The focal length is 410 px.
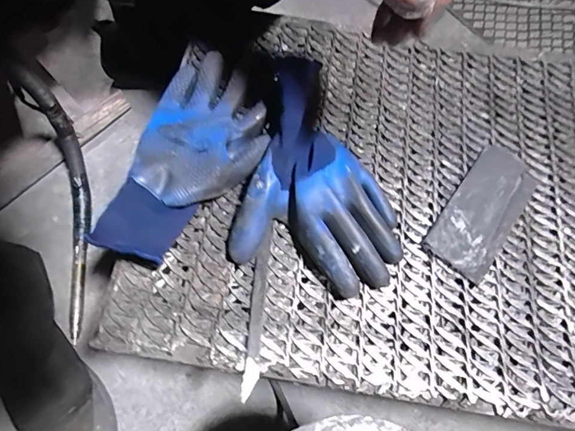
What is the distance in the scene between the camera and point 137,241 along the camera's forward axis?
34.3 centimetres

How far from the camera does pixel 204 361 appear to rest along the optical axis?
0.338 meters

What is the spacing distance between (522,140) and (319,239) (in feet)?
0.819

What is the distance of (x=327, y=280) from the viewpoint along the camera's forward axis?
36.7cm

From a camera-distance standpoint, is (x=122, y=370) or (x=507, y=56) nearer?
(x=507, y=56)

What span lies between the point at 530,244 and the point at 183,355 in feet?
1.071

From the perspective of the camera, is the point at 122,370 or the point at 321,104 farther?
the point at 122,370

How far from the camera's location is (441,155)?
41.9 cm

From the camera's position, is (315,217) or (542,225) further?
(542,225)

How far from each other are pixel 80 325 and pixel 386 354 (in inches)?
15.82

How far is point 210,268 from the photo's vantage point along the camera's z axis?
1.215 feet

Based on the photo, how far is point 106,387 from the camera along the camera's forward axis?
0.514m

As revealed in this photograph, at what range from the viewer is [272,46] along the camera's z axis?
0.469 metres

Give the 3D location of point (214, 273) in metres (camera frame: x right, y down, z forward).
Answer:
(-0.064, 0.052, 0.368)

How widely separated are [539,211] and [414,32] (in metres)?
0.245

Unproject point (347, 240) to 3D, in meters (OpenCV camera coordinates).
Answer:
(0.051, 0.021, 0.351)

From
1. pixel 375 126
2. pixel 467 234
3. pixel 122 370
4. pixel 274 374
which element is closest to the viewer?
pixel 274 374

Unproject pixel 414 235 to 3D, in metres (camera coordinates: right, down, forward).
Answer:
(0.119, 0.019, 0.386)

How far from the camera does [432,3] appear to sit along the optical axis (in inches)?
8.97

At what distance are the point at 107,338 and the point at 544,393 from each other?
1.163 ft

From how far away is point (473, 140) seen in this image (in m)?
0.425

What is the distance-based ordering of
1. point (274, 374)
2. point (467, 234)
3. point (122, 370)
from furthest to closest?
point (122, 370), point (467, 234), point (274, 374)

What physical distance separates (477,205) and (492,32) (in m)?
0.499
